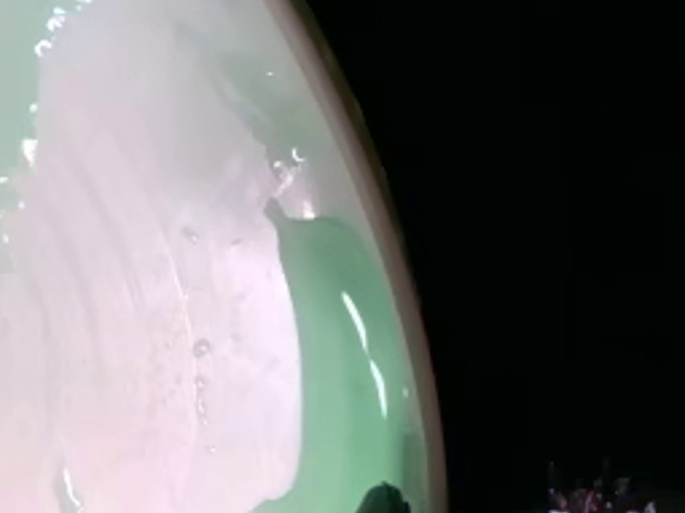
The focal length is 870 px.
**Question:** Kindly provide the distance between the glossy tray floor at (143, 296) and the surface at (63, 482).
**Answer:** I'd say 3.7 centimeters.

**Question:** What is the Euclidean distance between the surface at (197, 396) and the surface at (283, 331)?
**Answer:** My estimate is 1.7 centimeters.

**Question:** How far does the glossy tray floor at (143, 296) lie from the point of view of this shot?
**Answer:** 11.6 centimeters.

